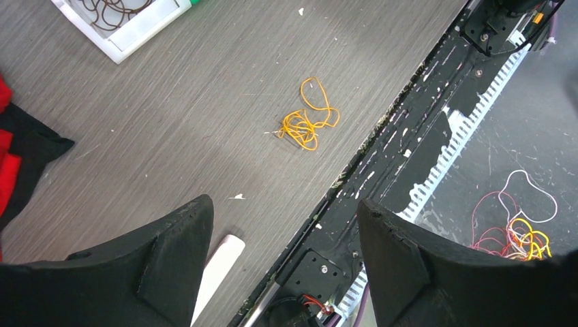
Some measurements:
Q: I need to know which of point (469, 276) and point (143, 41) is farther from the camera.
A: point (143, 41)
Q: Which of the two, point (433, 308) or point (117, 218), is further from the camera?
A: point (117, 218)
Q: Give the depth of point (80, 39) relative to the camera. (in centimetres)
A: ~37.6 cm
Q: Tell me the distance from the viewpoint to point (88, 220). (in centimetres)
A: ~38.7 cm
